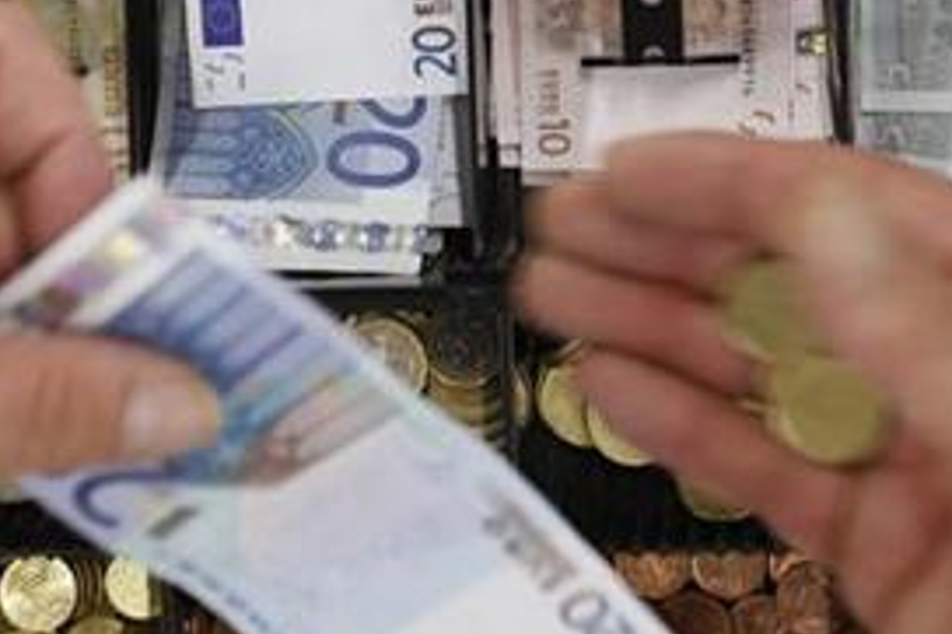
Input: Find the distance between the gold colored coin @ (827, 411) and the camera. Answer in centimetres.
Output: 61.7 cm
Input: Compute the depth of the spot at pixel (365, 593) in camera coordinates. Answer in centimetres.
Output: 59.9 cm
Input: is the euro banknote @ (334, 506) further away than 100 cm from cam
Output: no
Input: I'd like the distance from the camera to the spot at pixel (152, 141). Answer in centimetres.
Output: 87.9 cm
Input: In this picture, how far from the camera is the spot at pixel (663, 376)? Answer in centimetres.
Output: 63.7 cm
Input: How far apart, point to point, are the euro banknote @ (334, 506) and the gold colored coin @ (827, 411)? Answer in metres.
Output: 0.092 m
